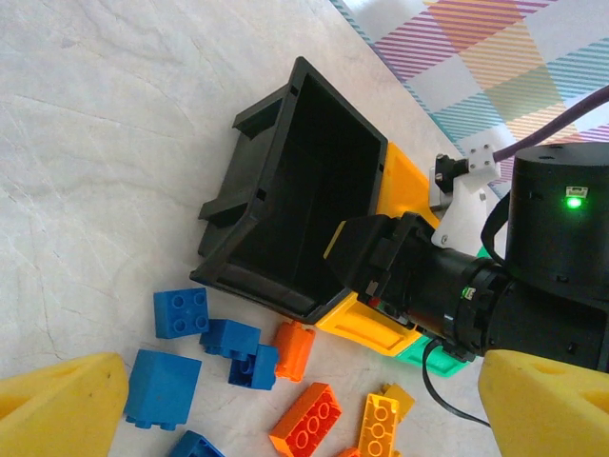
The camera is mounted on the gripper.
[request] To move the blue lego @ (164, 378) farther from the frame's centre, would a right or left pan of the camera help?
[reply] right
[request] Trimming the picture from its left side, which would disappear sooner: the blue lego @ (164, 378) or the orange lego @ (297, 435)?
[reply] the blue lego
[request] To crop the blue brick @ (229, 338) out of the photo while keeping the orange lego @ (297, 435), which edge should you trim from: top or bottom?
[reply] top
